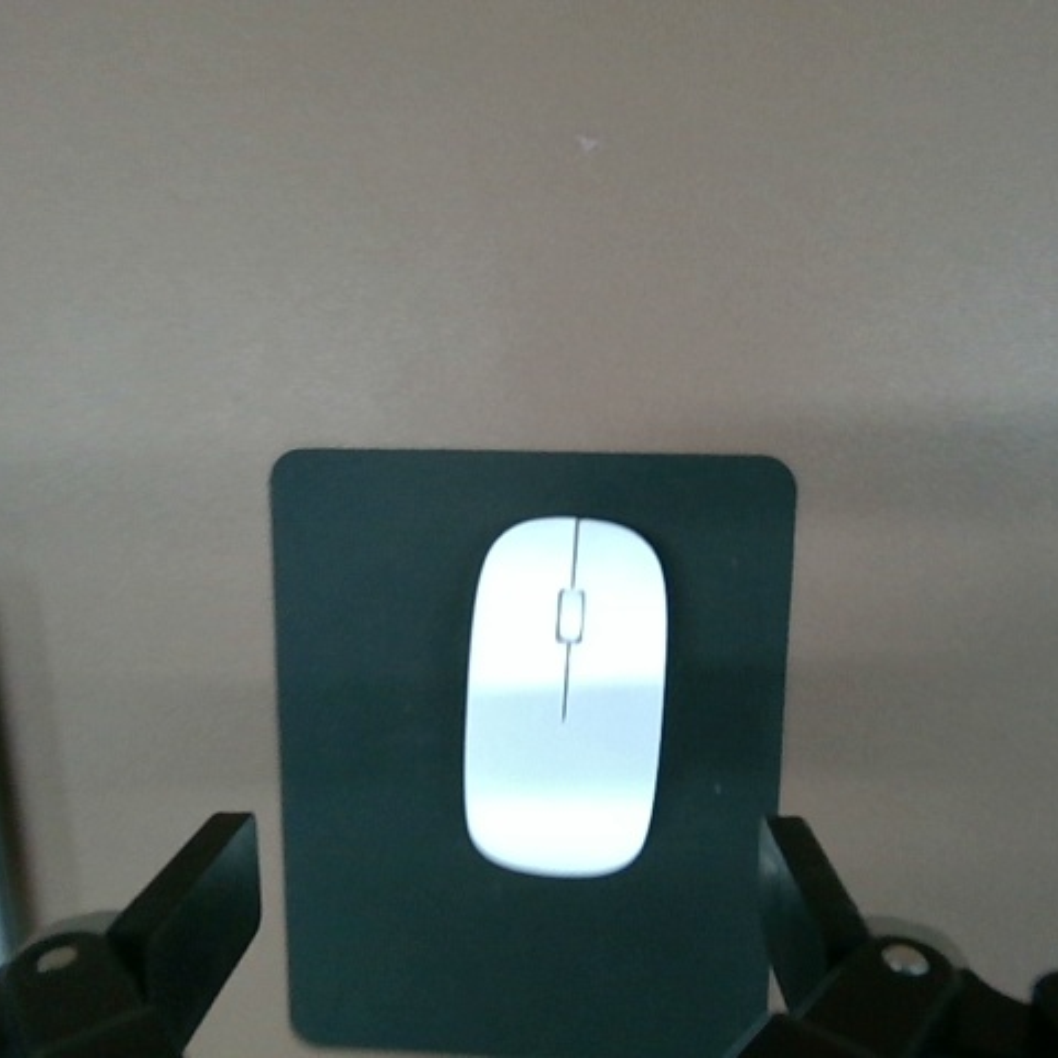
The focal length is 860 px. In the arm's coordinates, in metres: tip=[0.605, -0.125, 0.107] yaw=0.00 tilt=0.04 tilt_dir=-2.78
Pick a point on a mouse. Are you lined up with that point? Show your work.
Mouse: at (565, 695)
Going straight down, the gripper lands at: (539, 719)
Gap right in the image ≈ 0.008 m
Gap up in the image ≈ 0.007 m
Image right, in the arm's axes = (cos(yaw), sin(yaw)) = (cos(0.00), sin(0.00)) = (1.000, 0.000)
Image up, in the arm's axes = (-sin(yaw), cos(yaw)) = (0.000, 1.000)
Move = gap right · image right + gap up · image up = 0.008 · (1.000, 0.000) + 0.007 · (0.000, 1.000) = (0.008, 0.007) m
New position = tip + move = (0.605, -0.125) + (0.008, 0.007) = (0.613, -0.118) m
Distance to move = √(0.008² + 0.007²) = 0.011 m
Lined up (within 0.02 m)? 0.011 < 0.02, so yes
